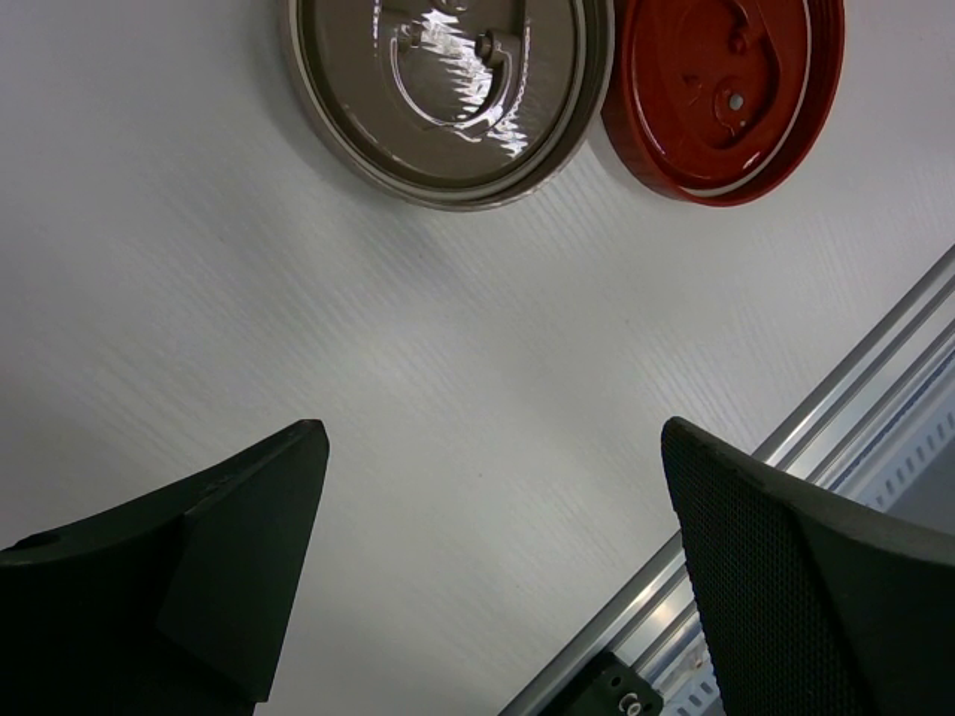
lateral gap from the gripper to the grey lid near (449, 90): 1.5 centimeters to the left
gap fingertips the red lid near (724, 82): 19.9 centimeters
the grey lid near (449, 90) along-axis distance ahead of gripper: 12.4 centimeters
